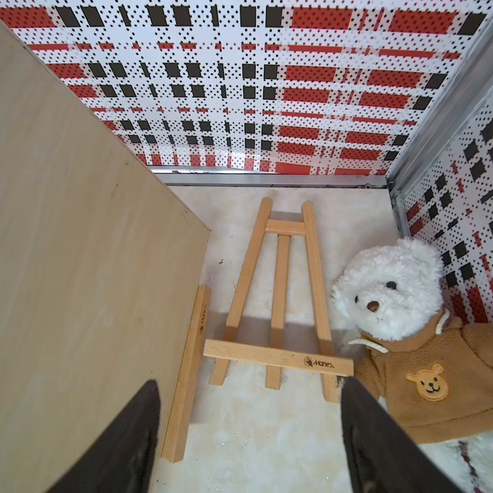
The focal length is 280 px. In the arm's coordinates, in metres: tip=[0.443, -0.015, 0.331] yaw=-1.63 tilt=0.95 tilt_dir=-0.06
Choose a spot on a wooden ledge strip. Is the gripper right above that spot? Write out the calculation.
Wooden ledge strip: at (190, 385)
Spot straight below the gripper: (245, 398)
Error right in the picture ~ -0.070 m
Error up in the picture ~ 0.014 m
Picture right, in the arm's axes = (cos(yaw), sin(yaw)) = (cos(-1.63), sin(-1.63)) = (-0.059, -0.998)
Picture up, in the arm's axes = (-sin(yaw), cos(yaw)) = (0.998, -0.059)
Move = error right * picture right + error up * picture up = -0.070 * (-0.059, -0.998) + 0.014 * (0.998, -0.059) = (0.018, 0.069) m
Goal = tip + move = (0.443, -0.015) + (0.018, 0.069) = (0.461, 0.054) m
Length of the move = sqrt(0.018**2 + 0.069**2) = 0.071 m
Lined up (within 0.02 m)? 0.071 >= 0.02, so no
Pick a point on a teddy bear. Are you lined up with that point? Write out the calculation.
Teddy bear: at (395, 298)
Spot straight below the gripper: (245, 398)
Error right in the picture ~ 0.178 m
Error up in the picture ~ 0.101 m
Picture right, in the arm's axes = (cos(yaw), sin(yaw)) = (cos(-1.63), sin(-1.63)) = (-0.059, -0.998)
Picture up, in the arm's axes = (-sin(yaw), cos(yaw)) = (0.998, -0.059)
Move = error right * picture right + error up * picture up = 0.178 * (-0.059, -0.998) + 0.101 * (0.998, -0.059) = (0.090, -0.184) m
Goal = tip + move = (0.443, -0.015) + (0.090, -0.184) = (0.533, -0.199) m
Length of the move = sqrt(0.090**2 + (-0.184)**2) = 0.205 m
Lined up (within 0.02 m)? 0.205 >= 0.02, so no
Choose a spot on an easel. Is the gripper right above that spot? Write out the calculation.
Easel: at (278, 298)
Spot straight below the gripper: (245, 398)
Error right in the picture ~ 0.049 m
Error up in the picture ~ 0.125 m
Picture right, in the arm's axes = (cos(yaw), sin(yaw)) = (cos(-1.63), sin(-1.63)) = (-0.059, -0.998)
Picture up, in the arm's axes = (-sin(yaw), cos(yaw)) = (0.998, -0.059)
Move = error right * picture right + error up * picture up = 0.049 * (-0.059, -0.998) + 0.125 * (0.998, -0.059) = (0.122, -0.056) m
Goal = tip + move = (0.443, -0.015) + (0.122, -0.056) = (0.565, -0.071) m
Length of the move = sqrt(0.122**2 + (-0.056)**2) = 0.134 m
Lined up (within 0.02 m)? 0.134 >= 0.02, so no
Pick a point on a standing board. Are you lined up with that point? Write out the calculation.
Standing board: at (19, 255)
Spot straight below the gripper: (245, 398)
Error right in the picture ~ -0.158 m
Error up in the picture ~ 0.081 m
Picture right, in the arm's axes = (cos(yaw), sin(yaw)) = (cos(-1.63), sin(-1.63)) = (-0.059, -0.998)
Picture up, in the arm's axes = (-sin(yaw), cos(yaw)) = (0.998, -0.059)
Move = error right * picture right + error up * picture up = -0.158 * (-0.059, -0.998) + 0.081 * (0.998, -0.059) = (0.090, 0.153) m
Goal = tip + move = (0.443, -0.015) + (0.090, 0.153) = (0.533, 0.138) m
Length of the move = sqrt(0.090**2 + 0.153**2) = 0.178 m
Lined up (within 0.02 m)? 0.178 >= 0.02, so no
